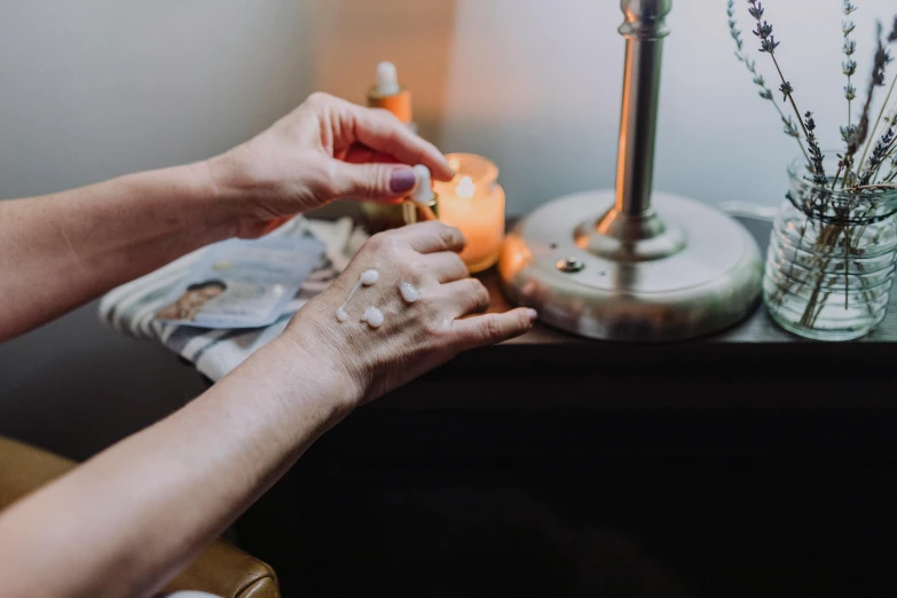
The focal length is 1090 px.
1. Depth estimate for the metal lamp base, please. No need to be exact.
80 centimetres
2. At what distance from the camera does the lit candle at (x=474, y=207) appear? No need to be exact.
86 centimetres
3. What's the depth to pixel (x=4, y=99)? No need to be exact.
95 centimetres
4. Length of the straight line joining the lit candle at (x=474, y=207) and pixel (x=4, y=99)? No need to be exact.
43 centimetres
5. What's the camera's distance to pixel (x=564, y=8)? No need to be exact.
90 centimetres
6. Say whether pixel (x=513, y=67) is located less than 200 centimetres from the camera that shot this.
Yep
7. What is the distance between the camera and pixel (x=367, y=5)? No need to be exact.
91 centimetres
